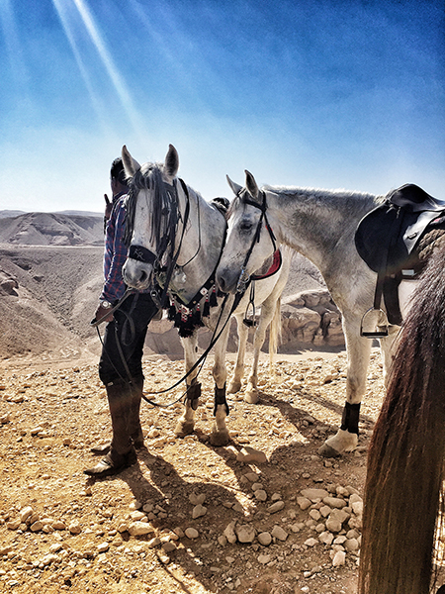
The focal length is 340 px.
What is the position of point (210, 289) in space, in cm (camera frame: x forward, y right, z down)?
(279, -10, -6)

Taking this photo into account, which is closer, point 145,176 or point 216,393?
point 145,176

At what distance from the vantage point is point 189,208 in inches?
103

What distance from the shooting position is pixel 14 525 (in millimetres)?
2029

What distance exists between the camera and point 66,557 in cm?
179

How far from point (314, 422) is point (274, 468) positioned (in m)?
0.93

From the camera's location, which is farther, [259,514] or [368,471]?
[259,514]

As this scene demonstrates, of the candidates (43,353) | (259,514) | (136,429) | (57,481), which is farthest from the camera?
(43,353)

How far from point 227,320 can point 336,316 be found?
8.84 meters

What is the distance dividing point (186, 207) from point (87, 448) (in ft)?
7.46

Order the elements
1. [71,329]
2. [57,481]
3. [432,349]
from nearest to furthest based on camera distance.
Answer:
[432,349] < [57,481] < [71,329]

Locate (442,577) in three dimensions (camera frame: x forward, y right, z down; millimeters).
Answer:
(1509, 977, 1245)

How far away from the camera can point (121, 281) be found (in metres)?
2.50

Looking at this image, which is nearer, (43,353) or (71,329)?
(43,353)

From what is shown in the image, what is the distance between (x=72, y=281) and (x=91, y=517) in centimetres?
1707

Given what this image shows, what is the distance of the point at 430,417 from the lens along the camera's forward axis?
2.94ft

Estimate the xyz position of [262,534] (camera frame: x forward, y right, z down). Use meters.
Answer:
(1.90, 0.22, 1.33)

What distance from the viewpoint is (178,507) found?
7.36ft

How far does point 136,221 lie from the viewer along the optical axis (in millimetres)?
2268

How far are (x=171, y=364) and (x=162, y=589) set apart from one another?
4123mm

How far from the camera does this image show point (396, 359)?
1.01m

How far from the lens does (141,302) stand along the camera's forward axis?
2627 mm

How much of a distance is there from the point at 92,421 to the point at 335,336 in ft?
29.4
